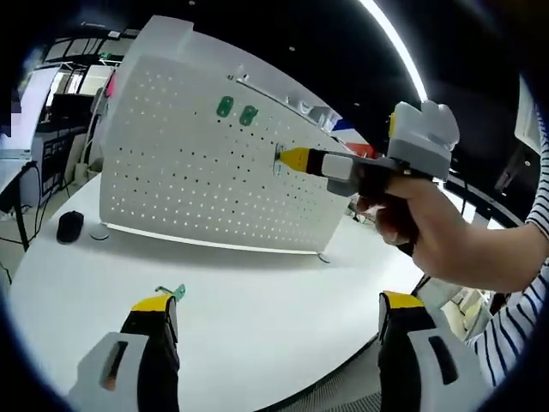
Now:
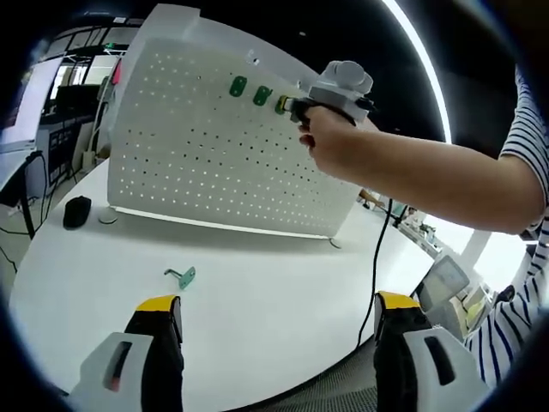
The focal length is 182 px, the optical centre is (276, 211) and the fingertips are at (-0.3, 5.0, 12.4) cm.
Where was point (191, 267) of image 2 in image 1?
[181, 284]
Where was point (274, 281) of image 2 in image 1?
[264, 297]
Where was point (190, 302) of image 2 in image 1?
[182, 317]
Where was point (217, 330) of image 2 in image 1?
[210, 344]
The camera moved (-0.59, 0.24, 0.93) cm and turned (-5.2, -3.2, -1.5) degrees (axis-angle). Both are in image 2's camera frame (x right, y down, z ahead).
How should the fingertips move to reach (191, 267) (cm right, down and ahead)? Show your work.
In image 1: (181, 284)
Lens distortion: too large to triangulate
Depth by eye: about 25.3 cm
Right of the camera: about -13.3 cm
Down from the camera: about 8.7 cm
Offset = (right, down, depth) - fingertips = (-13.3, 8.7, 25.3) - (-0.3, 5.0, 12.4) = (-13.0, 3.7, 12.9) cm
Between the fingers? no
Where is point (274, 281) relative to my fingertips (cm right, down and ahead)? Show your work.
In image 1: (264, 297)
Lens distortion: small
Corrected for the turn = (264, 297) rotated by (5.2, 3.2, 1.5) degrees = (272, 277)
Parallax in y = 277 - 281 = -4 px, too small to triangulate
Depth by eye: about 34.2 cm
Right of the camera: about -0.2 cm
Down from the camera: about 13.9 cm
Offset = (right, down, depth) - fingertips = (-0.2, 13.9, 34.2) - (-0.3, 5.0, 12.4) = (0.1, 8.9, 21.8) cm
Between the fingers? no
